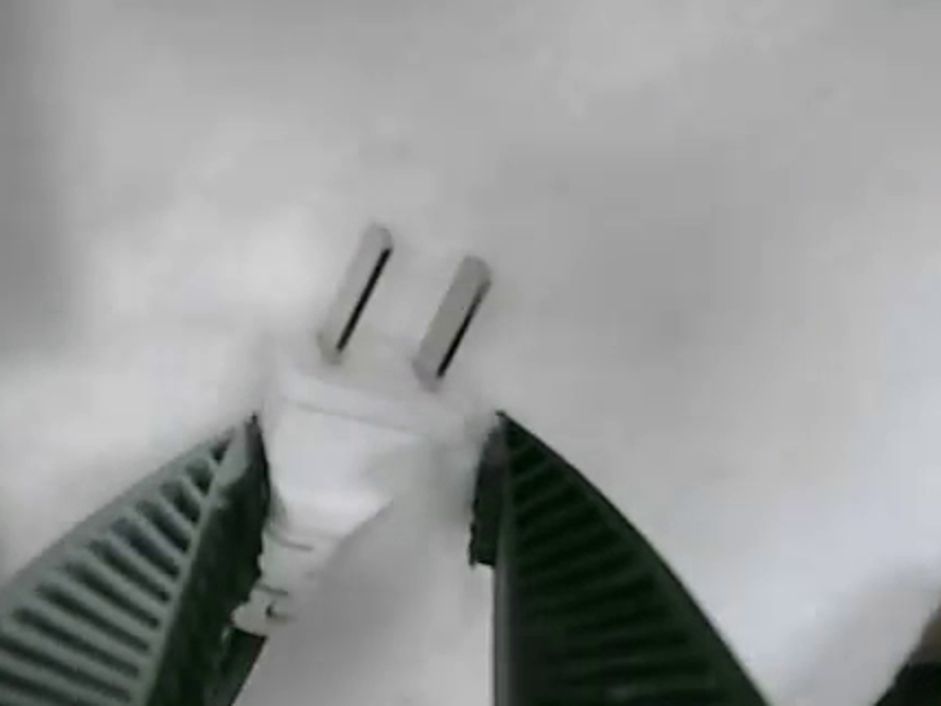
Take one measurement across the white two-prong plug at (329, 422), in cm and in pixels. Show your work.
True span: about 2.1 cm
Opposite edges: (273, 384), (414, 481)
Span in the image = sqrt((414 - 273)^2 + (481 - 384)^2) = 171 px
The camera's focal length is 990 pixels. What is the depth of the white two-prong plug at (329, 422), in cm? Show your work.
Distance from the camera = focal length * true span / span in the image = 990 * 2.1 / 171 = 12.2 cm
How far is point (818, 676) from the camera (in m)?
0.17
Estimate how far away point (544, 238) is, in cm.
12.3
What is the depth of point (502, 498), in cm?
11.2
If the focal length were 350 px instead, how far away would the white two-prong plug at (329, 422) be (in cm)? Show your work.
Distance from the camera = focal length * true span / span in the image = 350 * 2.1 / 171 = 4.3 cm
